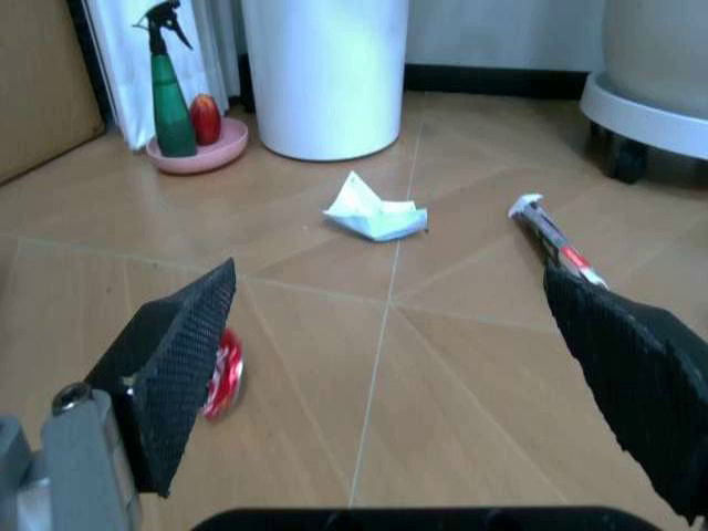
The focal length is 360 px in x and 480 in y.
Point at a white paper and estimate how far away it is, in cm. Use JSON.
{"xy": [357, 209], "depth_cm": 60.7}
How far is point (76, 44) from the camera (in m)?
0.83
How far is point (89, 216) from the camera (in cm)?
63.5
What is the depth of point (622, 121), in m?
0.67
